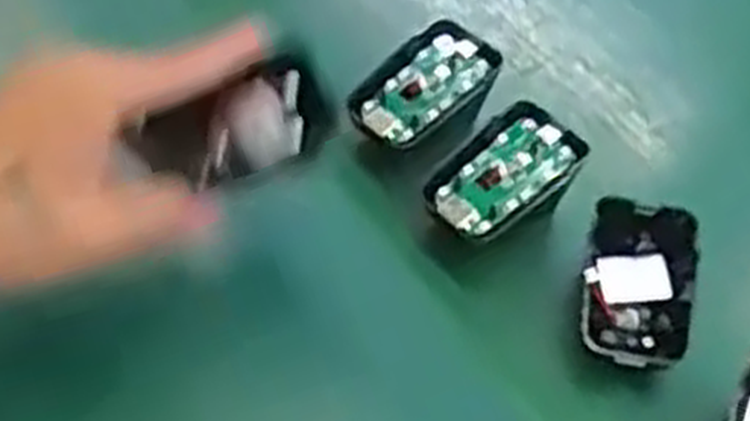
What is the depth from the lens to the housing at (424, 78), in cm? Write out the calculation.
Edges: (363, 135), (483, 39)
Actual size across the line of sight ≈ 7.0 cm
Apparent size = √((483 − 363)² + (135 − 39)²) = 154 px
Focal length ≈ 1210 px
Distance from the camera = focal length × actual size / apparent size = 1210 × 7.0 / 154 = 55.0 cm
